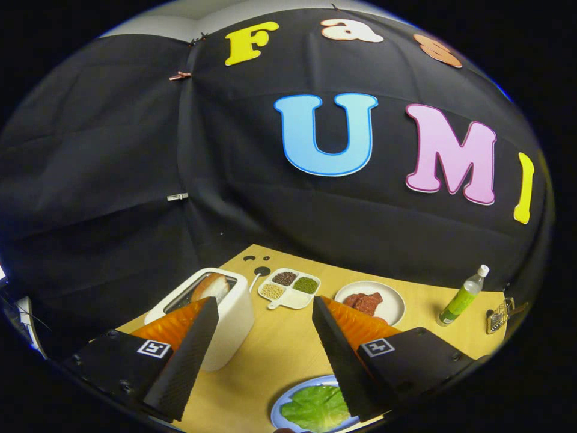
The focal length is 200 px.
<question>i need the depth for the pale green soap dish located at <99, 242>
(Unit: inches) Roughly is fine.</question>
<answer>Pale green soap dish not visible</answer>
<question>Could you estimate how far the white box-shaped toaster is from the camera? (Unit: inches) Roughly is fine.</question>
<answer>11</answer>
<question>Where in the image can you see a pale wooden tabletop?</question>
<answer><276, 349></answer>
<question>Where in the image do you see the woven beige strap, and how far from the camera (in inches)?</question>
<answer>Not in view</answer>
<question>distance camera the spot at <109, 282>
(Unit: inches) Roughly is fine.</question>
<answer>20</answer>
